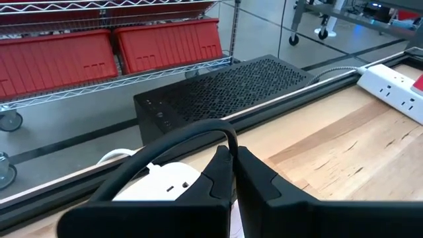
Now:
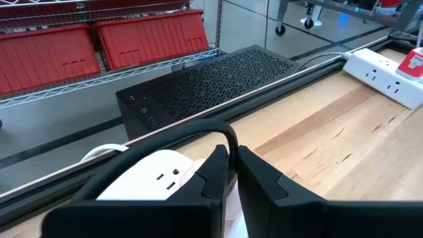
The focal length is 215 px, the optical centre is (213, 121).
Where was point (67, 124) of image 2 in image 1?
[82, 124]
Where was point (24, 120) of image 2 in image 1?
[43, 118]
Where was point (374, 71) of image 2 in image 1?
[388, 87]
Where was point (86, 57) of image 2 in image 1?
[106, 61]
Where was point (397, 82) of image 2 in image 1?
[412, 99]
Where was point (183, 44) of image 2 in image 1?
[198, 51]
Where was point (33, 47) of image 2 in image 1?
[57, 50]
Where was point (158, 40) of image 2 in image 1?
[174, 47]
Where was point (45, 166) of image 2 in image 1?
[60, 163]
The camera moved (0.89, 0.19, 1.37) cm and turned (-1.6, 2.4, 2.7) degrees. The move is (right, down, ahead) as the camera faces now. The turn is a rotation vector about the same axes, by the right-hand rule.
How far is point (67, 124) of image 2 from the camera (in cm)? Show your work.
Same point in image 1: (82, 124)
Lens distortion: small
Without the rotation = (82, 124) rotated by (1.6, -2.4, -2.7) degrees = (70, 125)
Shift in x = 70 - 67 = 3 px, too small to triangulate
Estimated depth: about 121.3 cm
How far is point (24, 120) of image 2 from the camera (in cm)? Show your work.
Same point in image 1: (43, 118)
Lens distortion: small
Without the rotation = (43, 118) rotated by (1.6, -2.4, -2.7) degrees = (28, 120)
Shift in x = 28 - 24 = 4 px, too small to triangulate
Estimated depth: about 121.4 cm
